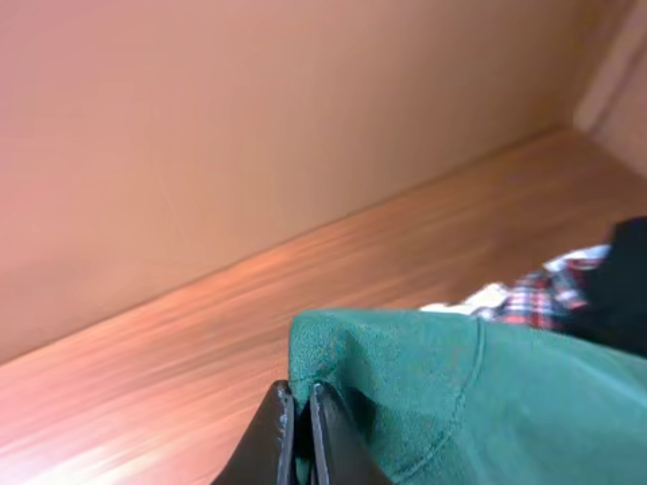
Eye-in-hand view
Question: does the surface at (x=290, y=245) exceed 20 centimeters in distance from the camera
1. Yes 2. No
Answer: 1

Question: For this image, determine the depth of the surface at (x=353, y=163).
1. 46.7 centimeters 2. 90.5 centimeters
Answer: 1

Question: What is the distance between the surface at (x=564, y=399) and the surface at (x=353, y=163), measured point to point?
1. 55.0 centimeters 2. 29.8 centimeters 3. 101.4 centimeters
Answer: 2

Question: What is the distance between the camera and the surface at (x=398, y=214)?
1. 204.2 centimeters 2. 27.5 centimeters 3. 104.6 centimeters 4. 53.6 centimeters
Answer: 4

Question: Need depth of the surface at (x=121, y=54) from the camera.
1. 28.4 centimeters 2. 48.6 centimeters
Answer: 1

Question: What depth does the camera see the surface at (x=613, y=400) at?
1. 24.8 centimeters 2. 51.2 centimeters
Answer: 1

